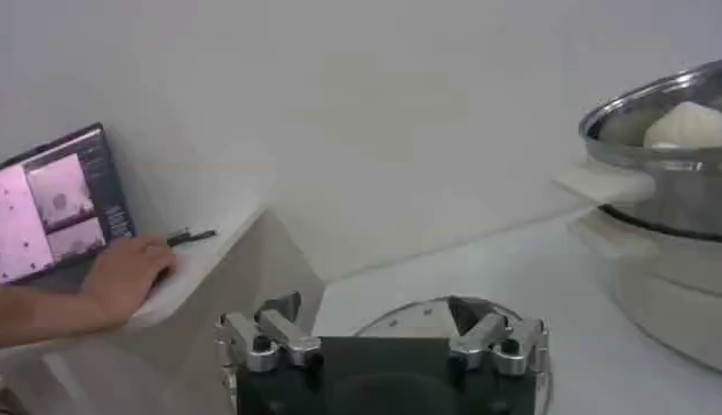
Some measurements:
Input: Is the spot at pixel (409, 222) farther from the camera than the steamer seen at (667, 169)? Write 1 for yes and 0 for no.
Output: 1
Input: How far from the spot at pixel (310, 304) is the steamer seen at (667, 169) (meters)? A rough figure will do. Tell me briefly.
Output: roughly 0.66 meters
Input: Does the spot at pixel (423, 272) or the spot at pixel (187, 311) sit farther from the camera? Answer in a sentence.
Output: The spot at pixel (187, 311) is farther.
